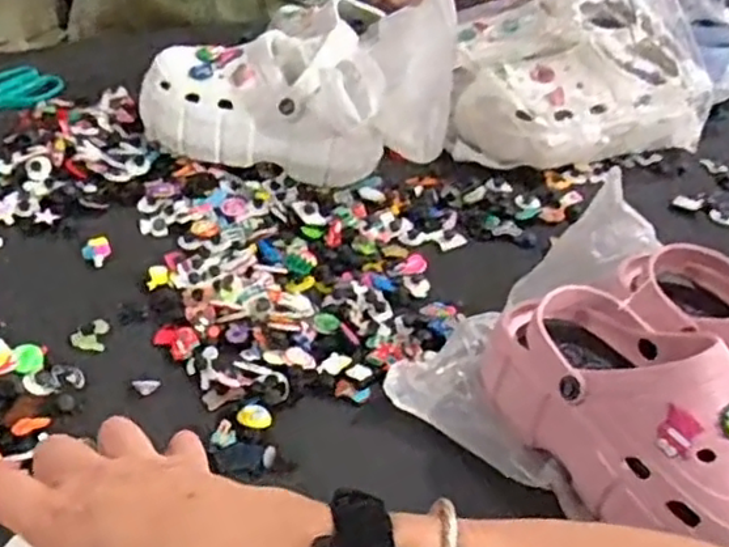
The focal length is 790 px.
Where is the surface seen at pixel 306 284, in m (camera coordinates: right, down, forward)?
(-0.050, 0.010, 0.677)

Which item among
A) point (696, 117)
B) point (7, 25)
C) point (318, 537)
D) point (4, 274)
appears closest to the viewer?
point (318, 537)

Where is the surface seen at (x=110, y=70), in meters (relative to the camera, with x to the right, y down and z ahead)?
(-0.315, -0.252, 0.985)

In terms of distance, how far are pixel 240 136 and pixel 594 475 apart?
1.492 feet

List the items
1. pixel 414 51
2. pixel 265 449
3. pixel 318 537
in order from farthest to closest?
1. pixel 414 51
2. pixel 265 449
3. pixel 318 537

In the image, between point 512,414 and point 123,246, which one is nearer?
point 512,414

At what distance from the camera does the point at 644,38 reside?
89.4 cm

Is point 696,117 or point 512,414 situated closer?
point 512,414

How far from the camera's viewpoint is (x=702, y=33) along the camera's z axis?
41.39 inches

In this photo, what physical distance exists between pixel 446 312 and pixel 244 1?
0.718 meters

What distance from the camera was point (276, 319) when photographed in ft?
2.084

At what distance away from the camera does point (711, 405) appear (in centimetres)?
47.9

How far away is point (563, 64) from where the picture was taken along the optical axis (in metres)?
0.875

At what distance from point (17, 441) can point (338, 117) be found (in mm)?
383

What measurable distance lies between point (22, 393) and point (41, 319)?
0.088 m

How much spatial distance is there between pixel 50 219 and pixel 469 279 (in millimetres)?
385

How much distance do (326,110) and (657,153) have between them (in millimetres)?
409

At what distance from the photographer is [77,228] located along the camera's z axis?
71.5 centimetres

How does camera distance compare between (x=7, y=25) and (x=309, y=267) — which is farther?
(x=7, y=25)

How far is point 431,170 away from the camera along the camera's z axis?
86.0cm

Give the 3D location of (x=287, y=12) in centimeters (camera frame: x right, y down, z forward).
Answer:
(-9.1, -30.3, 94.2)

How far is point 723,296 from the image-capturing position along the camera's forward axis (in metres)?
0.642

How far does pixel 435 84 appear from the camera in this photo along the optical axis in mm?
754
